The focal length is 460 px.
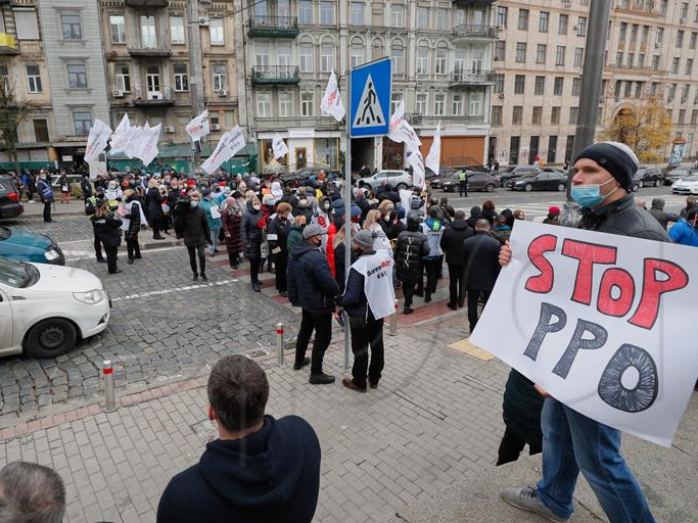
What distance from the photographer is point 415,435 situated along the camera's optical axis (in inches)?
190

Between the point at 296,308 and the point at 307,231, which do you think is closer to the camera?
the point at 307,231

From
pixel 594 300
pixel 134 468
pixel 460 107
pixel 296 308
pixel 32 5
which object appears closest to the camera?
pixel 594 300

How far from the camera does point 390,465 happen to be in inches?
171

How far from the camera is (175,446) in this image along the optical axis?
4603mm

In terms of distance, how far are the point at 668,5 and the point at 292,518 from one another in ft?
229

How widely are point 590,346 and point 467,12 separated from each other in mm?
47670

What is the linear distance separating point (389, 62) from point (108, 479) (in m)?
4.82

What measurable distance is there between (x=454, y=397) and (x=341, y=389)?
1368mm

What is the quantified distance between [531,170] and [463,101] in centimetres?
1482

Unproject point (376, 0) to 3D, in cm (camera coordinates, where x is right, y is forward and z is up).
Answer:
(232, 3893, 2215)

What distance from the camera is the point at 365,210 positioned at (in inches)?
463

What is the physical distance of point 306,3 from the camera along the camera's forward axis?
38.1 meters

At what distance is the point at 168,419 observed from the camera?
506 centimetres

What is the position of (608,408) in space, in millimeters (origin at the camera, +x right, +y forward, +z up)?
(1219, 2193, -689)

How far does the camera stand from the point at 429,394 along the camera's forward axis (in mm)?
5647

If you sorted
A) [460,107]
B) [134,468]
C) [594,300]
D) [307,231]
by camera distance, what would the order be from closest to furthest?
[594,300]
[134,468]
[307,231]
[460,107]

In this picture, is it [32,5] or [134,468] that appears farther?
[32,5]

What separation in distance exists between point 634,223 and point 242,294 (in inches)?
322

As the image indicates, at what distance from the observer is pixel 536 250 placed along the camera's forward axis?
2.69 metres

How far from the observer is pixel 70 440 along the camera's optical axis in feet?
15.3

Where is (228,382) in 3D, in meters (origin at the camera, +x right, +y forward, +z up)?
(-0.50, 1.90, -0.50)
